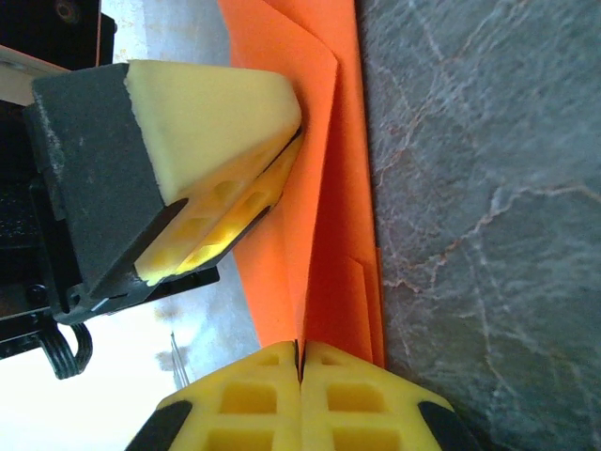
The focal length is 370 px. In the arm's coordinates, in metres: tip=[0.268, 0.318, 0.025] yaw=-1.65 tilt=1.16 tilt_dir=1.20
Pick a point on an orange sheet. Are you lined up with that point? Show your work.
Orange sheet: pixel (307, 262)
Spot straight below the gripper: (344, 350)
Error right in the image ≈ -0.009 m
Error up in the image ≈ 0.022 m
Image right, in the arm's axes = (cos(yaw), sin(yaw)) = (cos(-1.65), sin(-1.65)) = (-0.079, -0.997)
Image up, in the arm's axes = (-sin(yaw), cos(yaw)) = (0.997, -0.079)
Move = error right * image right + error up * image up = -0.009 * (-0.079, -0.997) + 0.022 * (0.997, -0.079) = (0.023, 0.007) m
New position = tip + move = (0.268, 0.318) + (0.023, 0.007) = (0.291, 0.325) m
Distance to move = sqrt(0.023^2 + 0.007^2) = 0.024 m
Lined up (within 0.02 m)? 0.024 >= 0.02, so no
